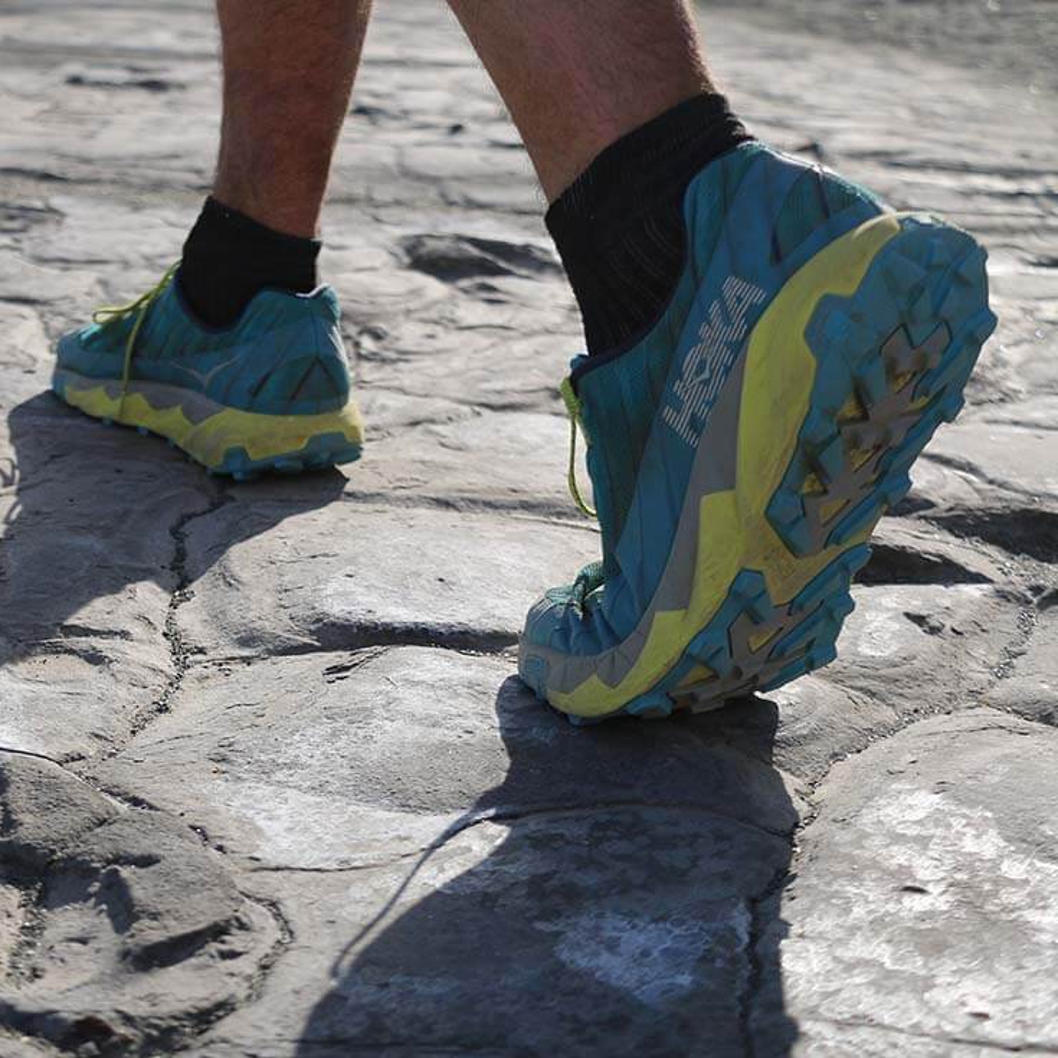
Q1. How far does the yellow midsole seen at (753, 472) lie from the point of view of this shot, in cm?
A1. 126cm

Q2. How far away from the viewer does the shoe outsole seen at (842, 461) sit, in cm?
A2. 125cm

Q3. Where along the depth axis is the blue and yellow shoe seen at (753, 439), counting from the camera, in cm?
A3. 126cm

